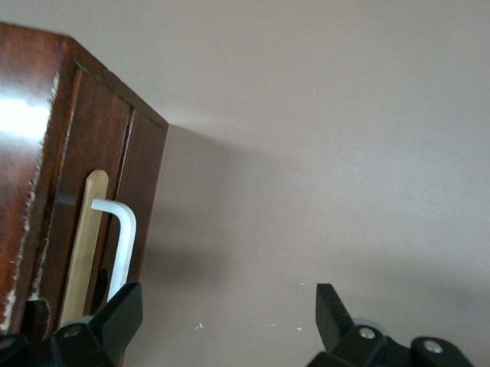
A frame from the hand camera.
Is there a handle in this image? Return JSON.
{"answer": true}

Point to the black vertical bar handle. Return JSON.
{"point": null}

